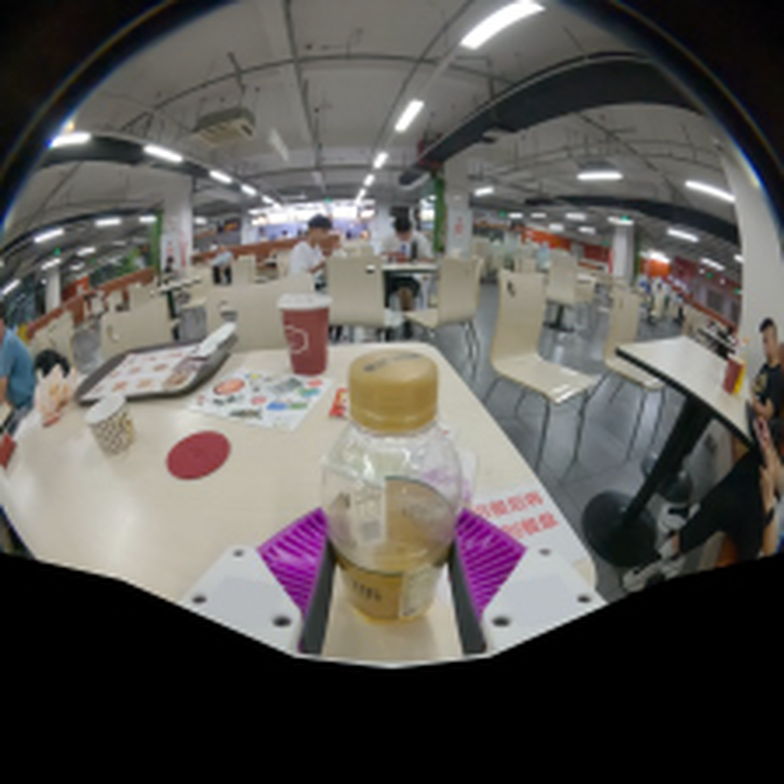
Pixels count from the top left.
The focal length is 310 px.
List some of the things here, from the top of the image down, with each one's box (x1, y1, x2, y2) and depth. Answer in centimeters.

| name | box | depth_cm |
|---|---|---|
| beige chair | [546, 252, 581, 332] | 301.1 |
| beige chair | [326, 256, 402, 329] | 170.2 |
| beige chair | [231, 256, 259, 284] | 335.0 |
| beige chair | [406, 259, 483, 357] | 179.6 |
| beige chair | [483, 273, 598, 469] | 139.4 |
| beige chair | [206, 273, 315, 354] | 80.3 |
| beige chair | [578, 280, 595, 329] | 308.7 |
| beige chair | [598, 290, 665, 458] | 136.8 |
| red paper cup | [280, 294, 332, 374] | 45.2 |
| red round coaster | [168, 430, 231, 480] | 30.4 |

